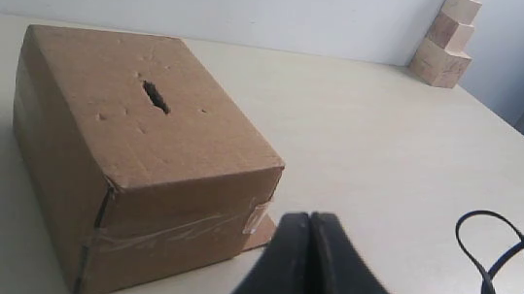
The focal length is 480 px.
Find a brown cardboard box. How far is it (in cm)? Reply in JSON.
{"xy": [154, 176], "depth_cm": 29.2}
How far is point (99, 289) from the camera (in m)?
0.322
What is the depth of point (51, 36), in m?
0.377
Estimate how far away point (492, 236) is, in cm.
60.9
